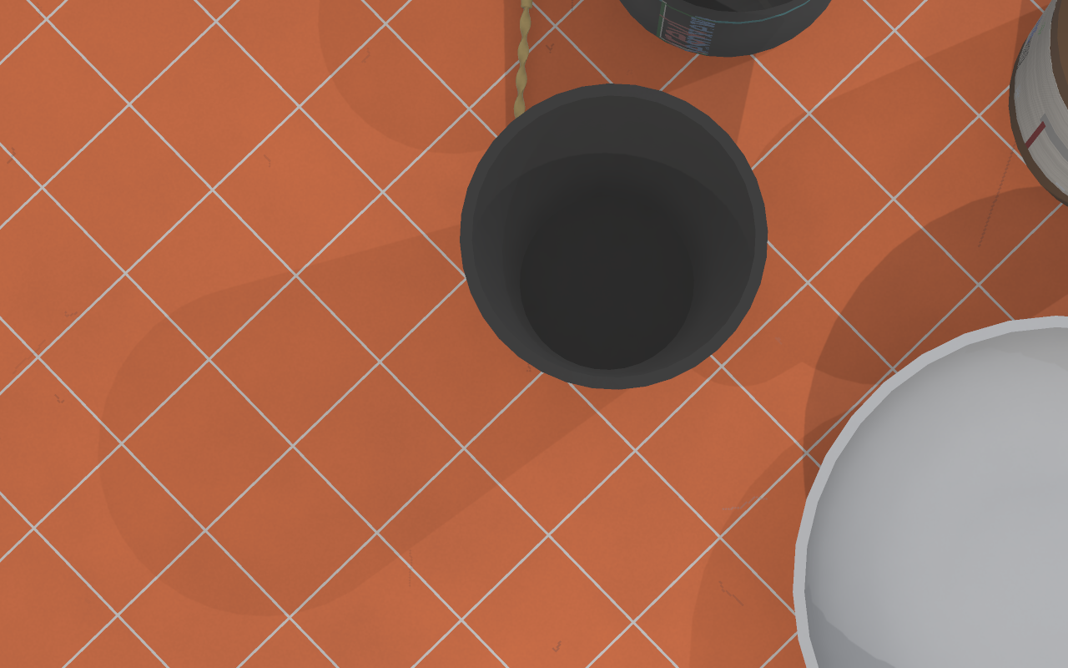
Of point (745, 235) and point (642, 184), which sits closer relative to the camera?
point (745, 235)

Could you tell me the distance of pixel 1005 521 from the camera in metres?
1.17

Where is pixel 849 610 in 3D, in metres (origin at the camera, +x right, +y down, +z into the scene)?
(0.083, 0.073, 1.156)

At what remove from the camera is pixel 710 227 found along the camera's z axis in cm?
113.3

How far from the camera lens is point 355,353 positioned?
1.18 m

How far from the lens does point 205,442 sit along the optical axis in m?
1.17

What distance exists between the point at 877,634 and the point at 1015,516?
4.9 cm

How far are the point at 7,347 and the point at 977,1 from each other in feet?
0.91

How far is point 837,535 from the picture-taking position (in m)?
1.15

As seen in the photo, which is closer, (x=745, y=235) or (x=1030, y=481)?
(x=745, y=235)

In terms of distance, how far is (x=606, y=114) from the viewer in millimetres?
1092

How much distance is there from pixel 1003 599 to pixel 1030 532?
19mm

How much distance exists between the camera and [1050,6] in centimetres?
111.3

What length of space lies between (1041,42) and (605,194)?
0.13 meters

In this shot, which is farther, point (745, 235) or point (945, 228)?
point (945, 228)

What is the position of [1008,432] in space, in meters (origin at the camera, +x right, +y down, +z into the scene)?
(0.126, 0.026, 1.168)

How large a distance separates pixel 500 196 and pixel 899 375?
118mm

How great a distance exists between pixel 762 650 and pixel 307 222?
0.17m

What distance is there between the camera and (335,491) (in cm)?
117.3

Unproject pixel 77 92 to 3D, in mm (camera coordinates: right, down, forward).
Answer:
(-123, -65, 1183)

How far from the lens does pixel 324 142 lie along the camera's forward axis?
1.18m
